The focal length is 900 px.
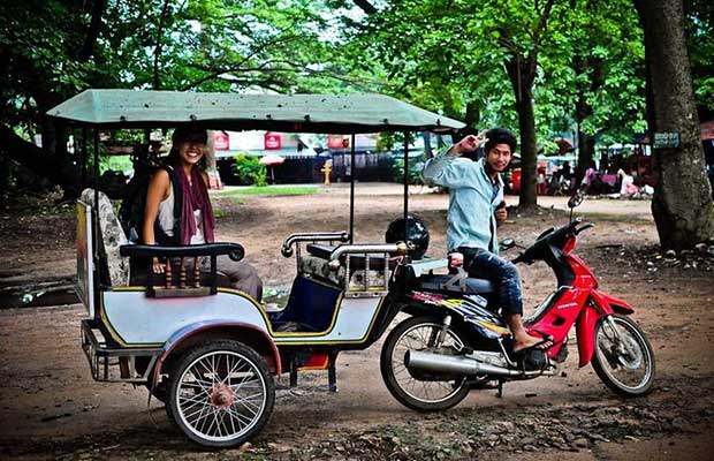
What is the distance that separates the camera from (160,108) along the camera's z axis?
17.3 ft

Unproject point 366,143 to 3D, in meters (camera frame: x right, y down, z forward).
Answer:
(0.61, -5.42, 56.06)

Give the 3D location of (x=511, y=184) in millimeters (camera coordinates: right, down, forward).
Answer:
(5739, -1685, 33312)

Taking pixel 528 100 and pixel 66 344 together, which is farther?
pixel 528 100

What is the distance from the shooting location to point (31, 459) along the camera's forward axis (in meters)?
5.02

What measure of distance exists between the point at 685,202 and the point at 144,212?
8.88 m

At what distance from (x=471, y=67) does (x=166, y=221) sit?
14.3 meters

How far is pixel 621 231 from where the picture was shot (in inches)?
683

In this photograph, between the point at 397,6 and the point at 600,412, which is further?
the point at 397,6

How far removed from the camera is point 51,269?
14617mm

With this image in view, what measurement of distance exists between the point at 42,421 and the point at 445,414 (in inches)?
104

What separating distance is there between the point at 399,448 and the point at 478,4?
1416cm

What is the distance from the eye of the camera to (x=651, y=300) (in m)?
10.4

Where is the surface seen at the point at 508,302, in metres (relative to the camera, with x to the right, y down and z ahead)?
(1.01, 0.48, 5.97)

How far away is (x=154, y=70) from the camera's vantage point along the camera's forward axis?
20.5 m

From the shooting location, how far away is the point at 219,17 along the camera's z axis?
73.2 ft

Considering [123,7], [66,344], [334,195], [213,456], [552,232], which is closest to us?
[213,456]

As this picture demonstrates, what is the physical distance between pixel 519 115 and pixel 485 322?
16.3 meters

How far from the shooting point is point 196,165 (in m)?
6.11

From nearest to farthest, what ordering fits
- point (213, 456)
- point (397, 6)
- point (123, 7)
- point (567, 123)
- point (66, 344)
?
point (213, 456)
point (66, 344)
point (397, 6)
point (123, 7)
point (567, 123)

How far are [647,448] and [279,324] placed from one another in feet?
8.29

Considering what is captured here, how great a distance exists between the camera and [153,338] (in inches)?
209

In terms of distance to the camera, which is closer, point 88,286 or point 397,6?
point 88,286
